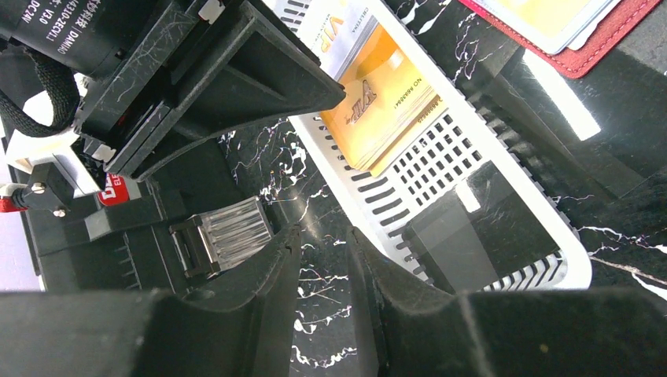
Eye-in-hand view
To set a cup down right next to the card holder at [573, 63], which side of the image should it go on, left or right?
[1] right
[2] left
Answer:
1
With the camera held level facing north, which way from centre lies the card holder at [573, 63], west or east?
[1] west
[2] east
Answer:
2
